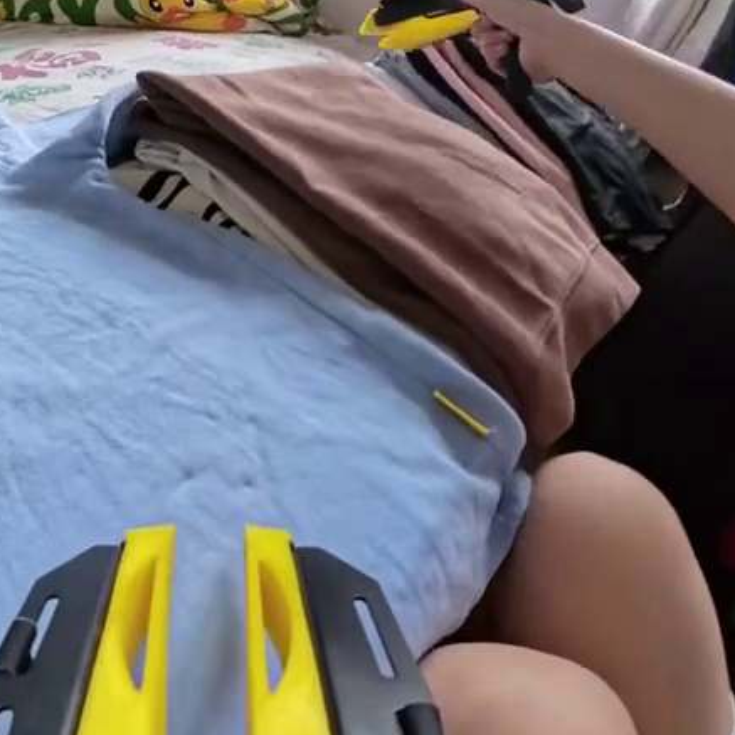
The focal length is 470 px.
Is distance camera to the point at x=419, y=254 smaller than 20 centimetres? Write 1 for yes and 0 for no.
0
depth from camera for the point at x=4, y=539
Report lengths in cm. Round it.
14 centimetres
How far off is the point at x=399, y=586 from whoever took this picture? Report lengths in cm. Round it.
20 centimetres
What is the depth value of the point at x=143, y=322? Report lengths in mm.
245 millimetres
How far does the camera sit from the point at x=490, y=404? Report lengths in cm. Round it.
29 centimetres
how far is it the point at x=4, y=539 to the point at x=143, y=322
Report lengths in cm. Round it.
14 centimetres
